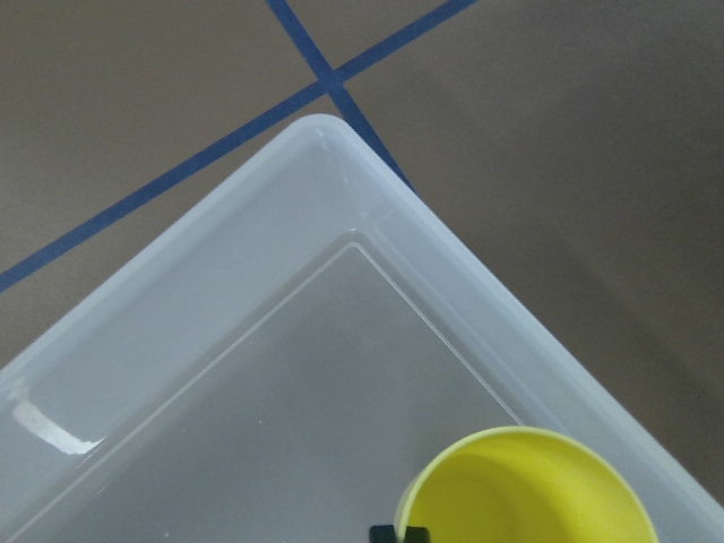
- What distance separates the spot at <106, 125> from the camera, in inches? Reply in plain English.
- The spot at <106, 125> is at a depth of 12.2 inches.
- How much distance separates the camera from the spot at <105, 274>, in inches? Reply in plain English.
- The spot at <105, 274> is at a depth of 11.4 inches.
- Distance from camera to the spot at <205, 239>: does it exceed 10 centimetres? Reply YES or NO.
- YES.
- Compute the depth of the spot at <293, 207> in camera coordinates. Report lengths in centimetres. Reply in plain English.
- In this image, the depth of the spot at <293, 207> is roughly 22.1 centimetres.
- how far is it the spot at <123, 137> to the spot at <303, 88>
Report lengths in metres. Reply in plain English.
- Straight-line distance, the spot at <123, 137> to the spot at <303, 88>: 0.109 metres.
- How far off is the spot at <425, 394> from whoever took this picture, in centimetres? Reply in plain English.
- From where the picture was taken, the spot at <425, 394> is about 25.6 centimetres away.
